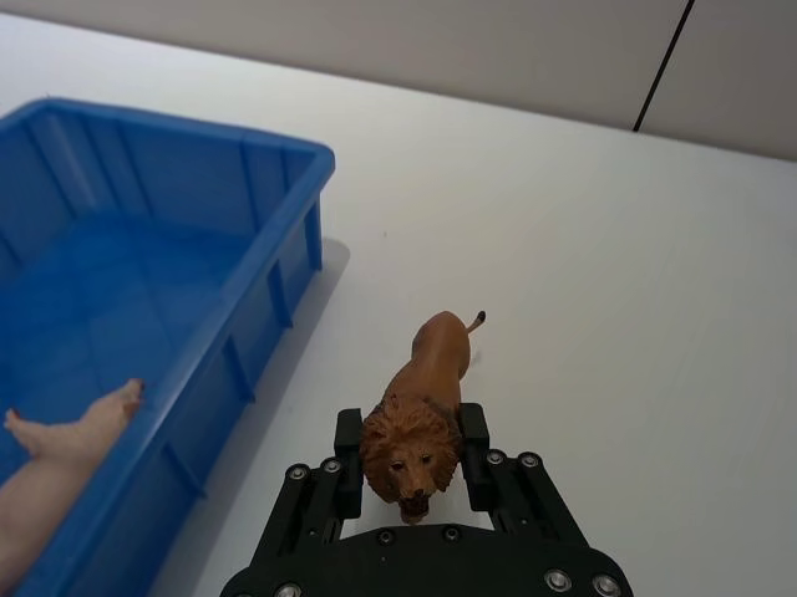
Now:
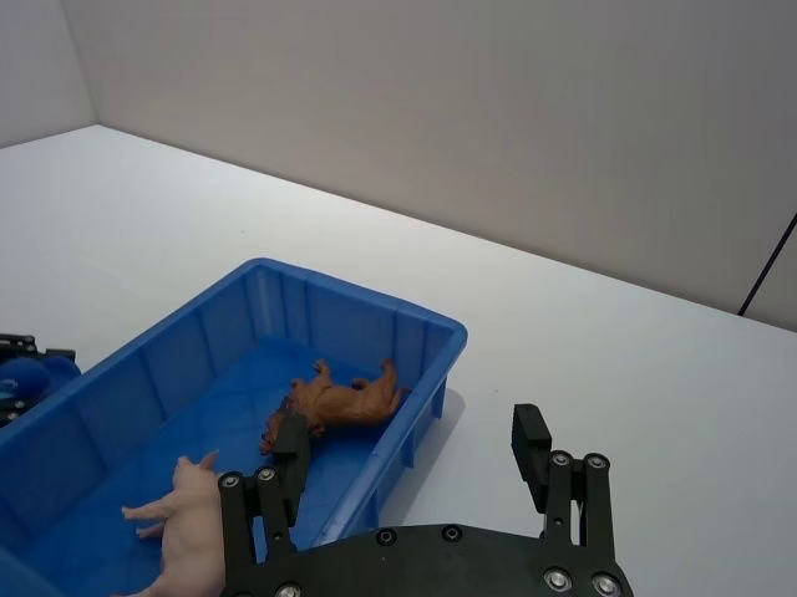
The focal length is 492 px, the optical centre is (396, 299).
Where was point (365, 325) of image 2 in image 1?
[209, 169]
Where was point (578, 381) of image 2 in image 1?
[475, 212]
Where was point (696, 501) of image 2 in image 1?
[605, 311]
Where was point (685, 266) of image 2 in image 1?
[577, 82]
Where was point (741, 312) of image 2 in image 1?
[636, 128]
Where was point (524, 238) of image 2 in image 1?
[403, 72]
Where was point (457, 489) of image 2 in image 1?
[348, 342]
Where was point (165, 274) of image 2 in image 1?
out of view
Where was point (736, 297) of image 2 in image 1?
[628, 111]
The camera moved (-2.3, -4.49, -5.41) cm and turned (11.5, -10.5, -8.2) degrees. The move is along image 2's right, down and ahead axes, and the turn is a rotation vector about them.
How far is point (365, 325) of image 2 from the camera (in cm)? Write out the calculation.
Same point in image 1: (209, 169)
Lens distortion: small
Corrected for the turn = (209, 169) rotated by (-11.5, 10.5, 8.2) degrees = (323, 257)
Parallax in y = 257 - 325 = -68 px
Pixels from centre = 257 - 299 = -42 px
Depth = (focal length × move down - pixels from centre × move ahead) / parallax = (492 × (-4.49) - (-42) × (-5.41)) / (-68) = (-2209.08 - 227.22) / (-68) = -2436.3 / (-68) = 35.8 cm
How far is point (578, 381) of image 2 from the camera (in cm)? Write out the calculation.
Same point in image 1: (475, 212)
Lens distortion: small
Corrected for the turn = (475, 212) rotated by (-11.5, 10.5, 8.2) degrees = (575, 329)
Parallax in y = 329 - 381 = -52 px
Pixels from centre = 329 - 299 = 30 px
Depth = (focal length × move down - pixels from centre × move ahead) / parallax = (492 × (-4.49) - 30 × (-5.41)) / (-52) = (-2209.08 - (-162.3)) / (-52) = -2046.78 / (-52) = 39.4 cm
